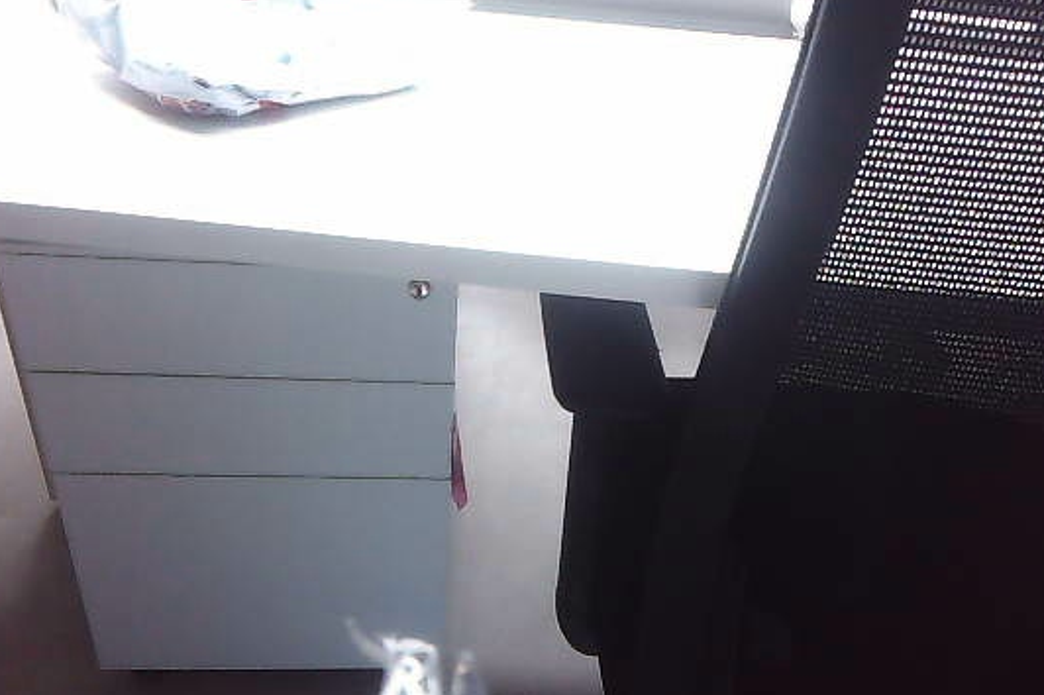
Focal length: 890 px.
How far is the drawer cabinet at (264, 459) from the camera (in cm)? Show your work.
Actual size: about 39.9 cm
Endpoints: (43, 455), (449, 464)
Apparent size = sqrt((449 - 43)^2 + (464 - 455)^2) = 406 px
Depth = focal length * actual size / apparent size = 890 * 39.9 / 406 = 87.5 cm
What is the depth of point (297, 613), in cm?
99.6
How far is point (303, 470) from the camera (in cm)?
89.2
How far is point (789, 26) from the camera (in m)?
1.017
